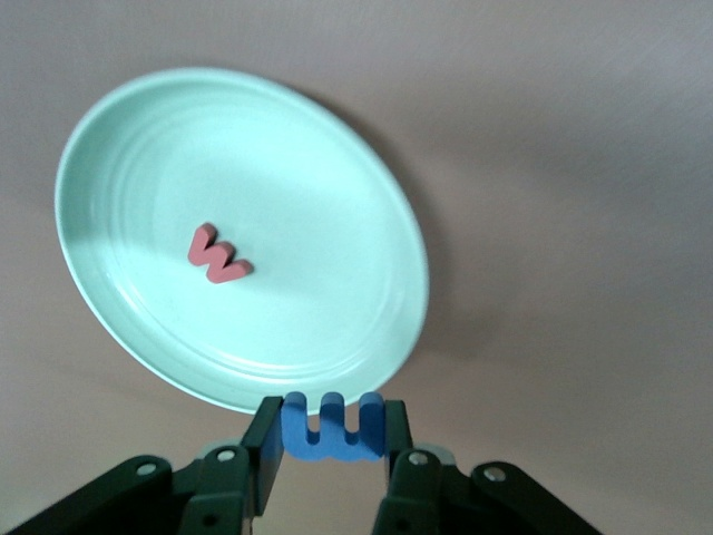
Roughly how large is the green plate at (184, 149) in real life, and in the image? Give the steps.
Physical size: about 19.4 cm
Edge pixels: (76, 128), (407, 356)
Size in the image = sqrt((407 - 76)^2 + (356 - 128)^2) = 402 px
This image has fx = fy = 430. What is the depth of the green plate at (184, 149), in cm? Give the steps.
Depth = focal length * physical size / size in the image = 430 * 19.4 / 402 = 20.8 cm
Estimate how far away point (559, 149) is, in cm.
19.3
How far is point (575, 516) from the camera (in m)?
0.094
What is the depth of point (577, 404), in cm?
26.1
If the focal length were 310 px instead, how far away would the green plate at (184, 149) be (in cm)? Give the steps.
Depth = focal length * physical size / size in the image = 310 * 19.4 / 402 = 15.0 cm
